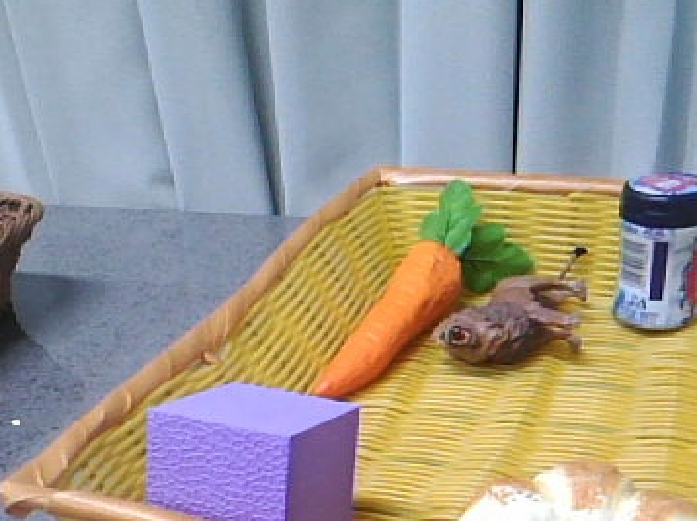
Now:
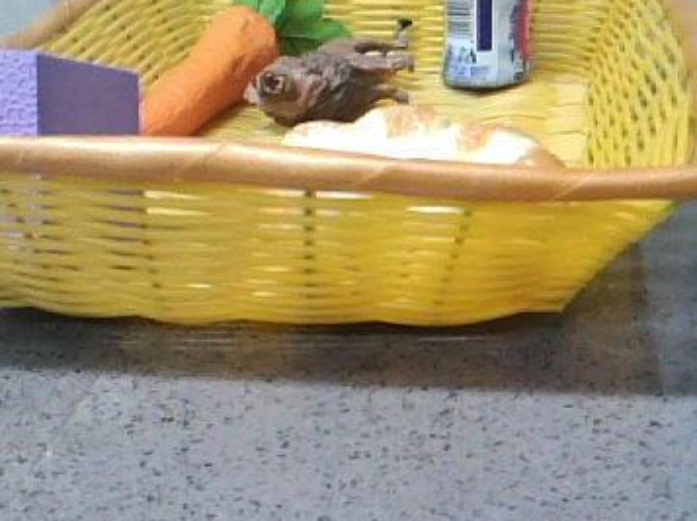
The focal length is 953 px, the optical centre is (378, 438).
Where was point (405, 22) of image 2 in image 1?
[580, 250]
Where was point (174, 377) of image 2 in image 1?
out of view
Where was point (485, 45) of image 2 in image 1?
[656, 295]
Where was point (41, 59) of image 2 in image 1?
[294, 440]
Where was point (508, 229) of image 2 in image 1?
out of view
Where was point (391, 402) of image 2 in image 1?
out of view
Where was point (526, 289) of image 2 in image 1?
out of view
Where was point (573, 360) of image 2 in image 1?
out of view
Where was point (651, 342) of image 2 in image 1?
out of view
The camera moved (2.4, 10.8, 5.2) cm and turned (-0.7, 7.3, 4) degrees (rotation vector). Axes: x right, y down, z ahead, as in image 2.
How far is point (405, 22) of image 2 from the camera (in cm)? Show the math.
Match in image 1: (580, 250)
Lens distortion: small
Without the rotation = (580, 250) rotated by (0.7, -7.3, -4) degrees = (443, 232)
Shift in y = 232 - 22 = 210 px
Pixels from centre = 232 - 438 = -206 px
Depth = (focal length * move down - pixels from centre * move ahead) / shift = (953 * 10.8 - (-206) * 5.2) / 210 = (10292.4 - (-1071.2)) / 210 = 11363.6 / 210 = 54.1 cm
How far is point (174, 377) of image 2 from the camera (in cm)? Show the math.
Match in image 1: out of view, so can't triangulate
Depth by eye ≈ 29.5 cm
